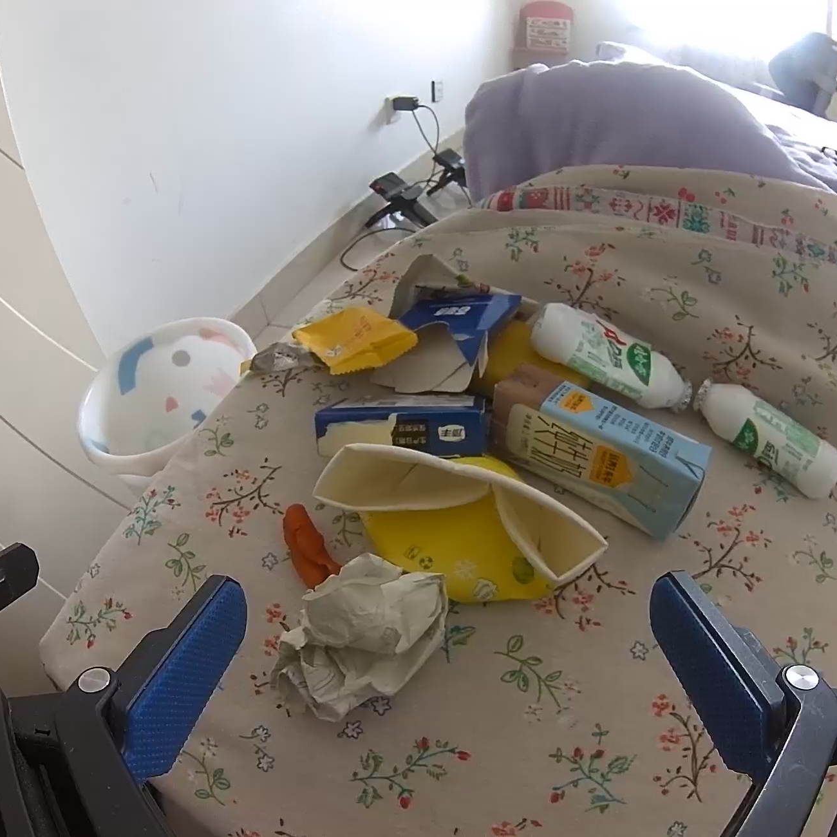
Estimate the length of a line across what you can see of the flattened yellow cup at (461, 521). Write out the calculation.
Physical span ≈ 11.4 cm
Edges: (338, 450), (567, 582)
Apparent span = √((567 - 338)² + (582 - 450)²) = 264 px
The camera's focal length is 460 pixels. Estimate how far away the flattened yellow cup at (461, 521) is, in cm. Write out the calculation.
Depth = focal length · physical span / apparent span = 460 · 11.4 / 264 = 19.9 cm
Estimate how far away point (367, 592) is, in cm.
15.2
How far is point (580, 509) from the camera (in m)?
0.243
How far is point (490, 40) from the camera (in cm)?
172.5
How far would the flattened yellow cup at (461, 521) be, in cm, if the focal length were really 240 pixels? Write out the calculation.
Depth = focal length · physical span / apparent span = 240 · 11.4 / 264 = 10.4 cm
